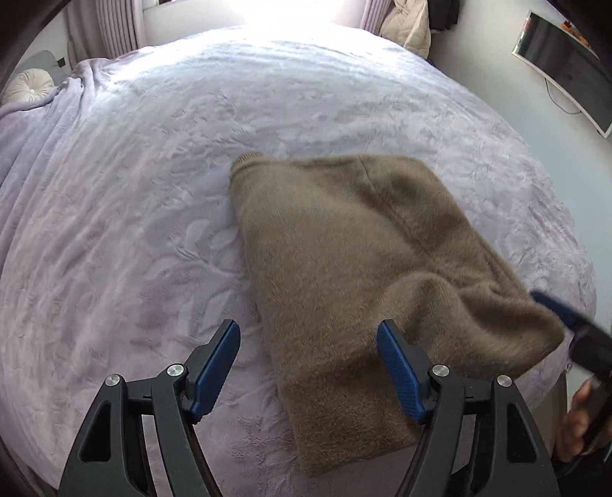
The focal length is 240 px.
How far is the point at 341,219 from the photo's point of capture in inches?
7.04

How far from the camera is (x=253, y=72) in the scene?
399 mm

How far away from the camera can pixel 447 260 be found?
0.551ft

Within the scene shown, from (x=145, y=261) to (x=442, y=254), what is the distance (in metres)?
0.273

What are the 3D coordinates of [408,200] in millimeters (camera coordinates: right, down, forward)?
(88, -54, 190)

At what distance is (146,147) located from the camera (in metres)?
0.275

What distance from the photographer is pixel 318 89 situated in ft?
1.191

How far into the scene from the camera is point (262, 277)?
0.162 metres

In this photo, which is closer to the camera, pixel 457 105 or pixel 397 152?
pixel 397 152

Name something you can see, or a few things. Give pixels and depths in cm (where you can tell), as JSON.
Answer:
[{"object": "lilac bedspread", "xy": [153, 191], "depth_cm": 23.8}, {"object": "brown fuzzy knit garment", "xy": [344, 267], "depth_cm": 15.5}, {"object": "wall monitor", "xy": [566, 65]}]

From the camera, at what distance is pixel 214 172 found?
25.3 cm

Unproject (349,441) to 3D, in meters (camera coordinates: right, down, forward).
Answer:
(0.023, 0.102, 0.103)

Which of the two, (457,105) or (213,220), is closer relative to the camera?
(213,220)

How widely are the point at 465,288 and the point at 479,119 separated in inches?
21.45

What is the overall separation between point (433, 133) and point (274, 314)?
1.317 feet

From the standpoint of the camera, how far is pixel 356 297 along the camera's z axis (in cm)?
14.4

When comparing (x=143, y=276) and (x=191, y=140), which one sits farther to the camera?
(x=191, y=140)

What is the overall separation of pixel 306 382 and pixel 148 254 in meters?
0.193
